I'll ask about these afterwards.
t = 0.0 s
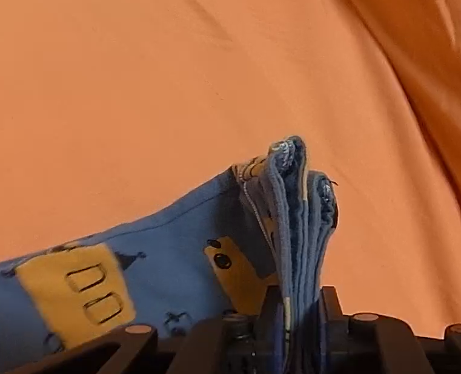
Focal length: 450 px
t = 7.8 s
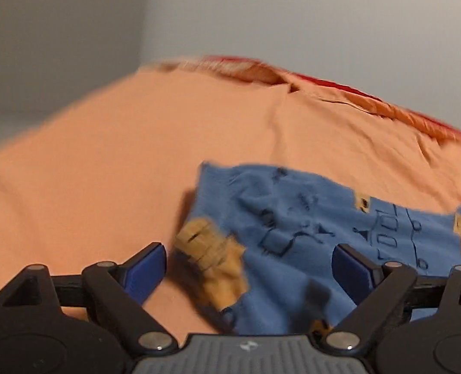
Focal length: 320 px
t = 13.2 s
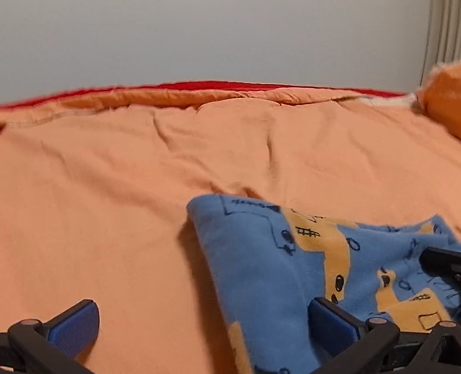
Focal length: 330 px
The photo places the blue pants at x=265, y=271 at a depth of 0.142 meters.
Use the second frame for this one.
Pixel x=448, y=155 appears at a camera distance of 0.429 meters.
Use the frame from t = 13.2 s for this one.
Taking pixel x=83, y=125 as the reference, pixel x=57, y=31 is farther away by 0.688 meters.
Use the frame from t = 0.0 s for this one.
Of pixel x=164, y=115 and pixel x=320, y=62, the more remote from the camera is pixel x=320, y=62.
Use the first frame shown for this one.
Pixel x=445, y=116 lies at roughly 0.293 meters from the camera.
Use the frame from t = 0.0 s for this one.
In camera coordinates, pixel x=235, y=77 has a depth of 0.283 meters.
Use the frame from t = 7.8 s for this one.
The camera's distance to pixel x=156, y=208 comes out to 0.213 meters.
